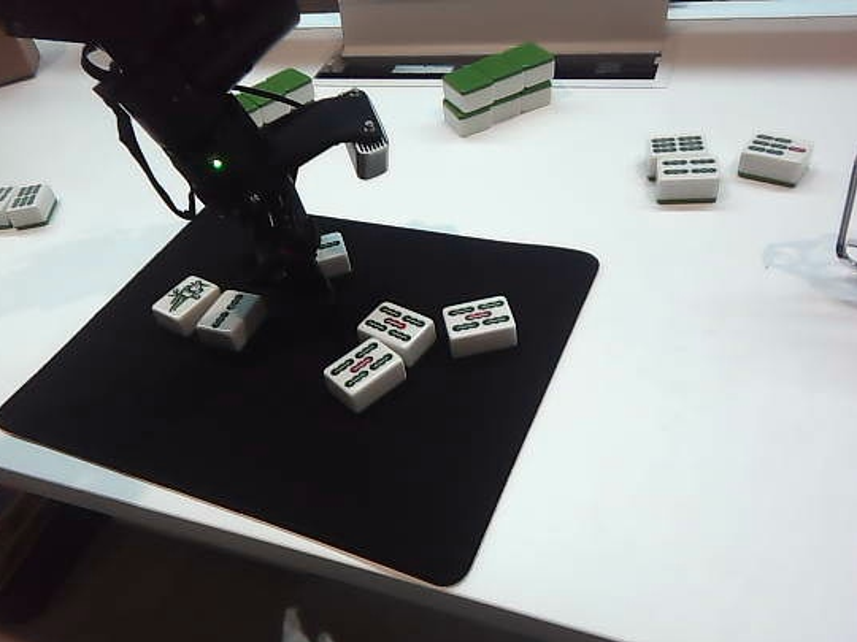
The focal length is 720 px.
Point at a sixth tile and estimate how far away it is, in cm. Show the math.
Position in the image: (334, 256)
Opposite edges: (325, 235), (338, 276)
Size in the image = sqrt((338 - 325)**2 + (276 - 235)**2) = 43 px
Actual size ~ 3.4 cm
Depth = focal length * actual size / size in the image = 720 * 3.4 / 43 = 56.9 cm
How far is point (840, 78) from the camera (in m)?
0.650
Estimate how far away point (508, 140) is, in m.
0.674
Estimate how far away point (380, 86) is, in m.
0.799
